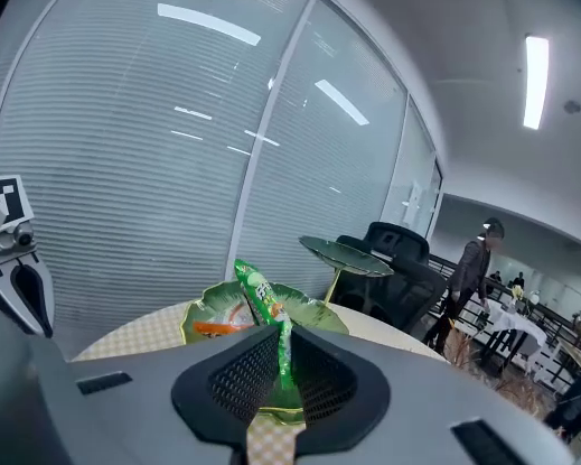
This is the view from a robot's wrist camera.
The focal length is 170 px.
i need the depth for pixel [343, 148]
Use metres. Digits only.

0.871

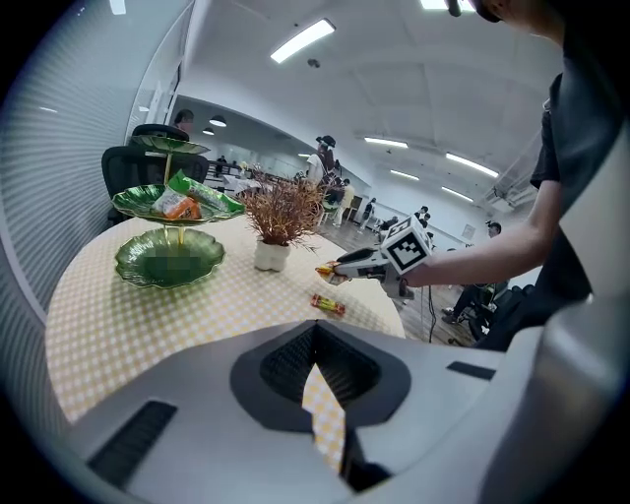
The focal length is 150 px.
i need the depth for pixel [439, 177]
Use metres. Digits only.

4.360

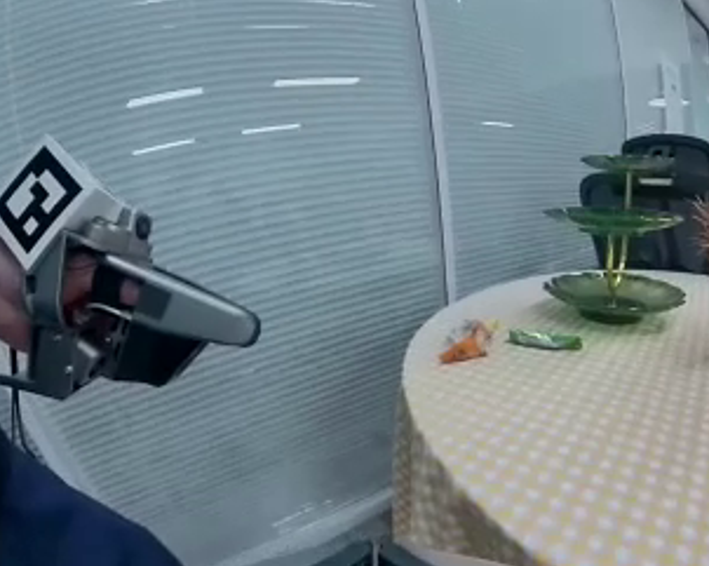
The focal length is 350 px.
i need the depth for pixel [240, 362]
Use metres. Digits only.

0.794

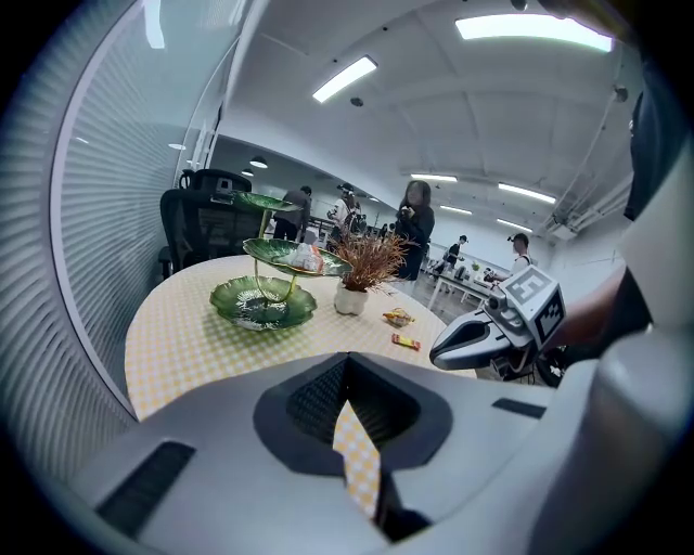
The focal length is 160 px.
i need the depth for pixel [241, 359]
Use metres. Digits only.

0.242

